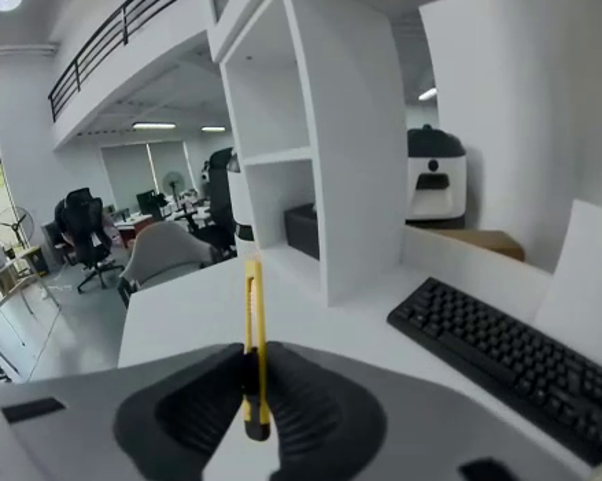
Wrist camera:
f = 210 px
Question: What is the distance between the camera and the point at column 313, row 248? In cm, please.
Answer: It's about 47 centimetres away.

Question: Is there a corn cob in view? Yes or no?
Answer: no

Question: Give a pixel on any tabletop, and its distance along the optical axis in cm.
Answer: column 189, row 311, 35 centimetres

